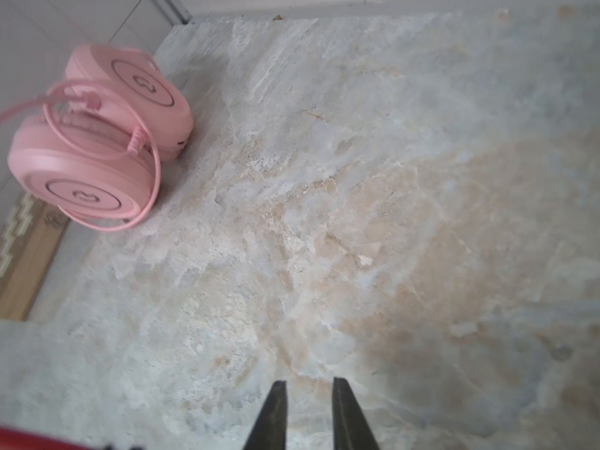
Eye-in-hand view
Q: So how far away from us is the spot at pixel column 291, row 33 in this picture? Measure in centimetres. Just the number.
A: 28
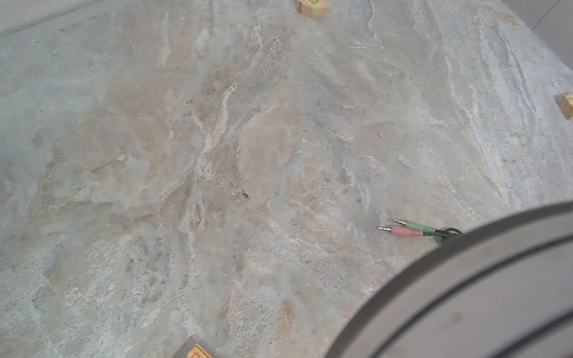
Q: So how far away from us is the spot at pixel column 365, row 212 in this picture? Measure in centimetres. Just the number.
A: 39
